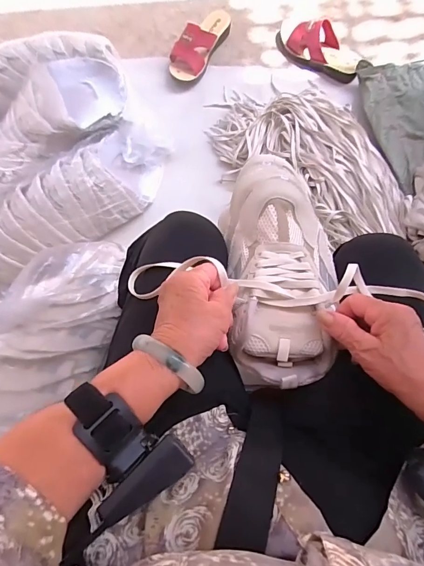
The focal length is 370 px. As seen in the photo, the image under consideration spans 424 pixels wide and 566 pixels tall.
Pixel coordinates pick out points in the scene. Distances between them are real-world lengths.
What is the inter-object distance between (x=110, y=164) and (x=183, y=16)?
53.9 cm

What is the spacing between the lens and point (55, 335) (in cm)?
65.9

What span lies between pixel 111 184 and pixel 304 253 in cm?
49.6

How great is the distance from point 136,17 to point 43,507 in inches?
44.75

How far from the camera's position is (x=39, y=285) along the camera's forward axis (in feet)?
2.146

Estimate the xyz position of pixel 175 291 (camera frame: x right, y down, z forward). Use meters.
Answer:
(-0.030, 0.007, 0.308)

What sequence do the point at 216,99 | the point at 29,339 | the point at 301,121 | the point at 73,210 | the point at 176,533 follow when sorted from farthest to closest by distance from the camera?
the point at 216,99 → the point at 301,121 → the point at 73,210 → the point at 29,339 → the point at 176,533

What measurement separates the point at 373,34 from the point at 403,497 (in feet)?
3.714

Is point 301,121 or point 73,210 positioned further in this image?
point 301,121

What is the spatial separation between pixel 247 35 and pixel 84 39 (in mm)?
451

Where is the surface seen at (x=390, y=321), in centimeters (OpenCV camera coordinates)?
(15.0, 3.2, 31.3)

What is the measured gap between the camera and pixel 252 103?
92.7 centimetres

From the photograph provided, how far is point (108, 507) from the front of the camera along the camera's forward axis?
255mm

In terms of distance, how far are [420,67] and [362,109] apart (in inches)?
8.86

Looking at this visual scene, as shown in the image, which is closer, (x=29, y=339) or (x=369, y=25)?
(x=29, y=339)

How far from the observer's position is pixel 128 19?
97.8cm

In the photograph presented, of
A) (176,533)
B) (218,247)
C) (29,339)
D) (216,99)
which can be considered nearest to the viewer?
(176,533)

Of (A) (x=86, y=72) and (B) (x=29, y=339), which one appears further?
(A) (x=86, y=72)

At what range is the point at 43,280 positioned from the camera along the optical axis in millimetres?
658

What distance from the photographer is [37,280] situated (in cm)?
65.7

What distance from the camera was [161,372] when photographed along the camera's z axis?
27.4 cm

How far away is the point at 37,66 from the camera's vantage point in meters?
0.774

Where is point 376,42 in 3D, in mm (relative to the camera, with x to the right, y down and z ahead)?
(438, -639, 991)
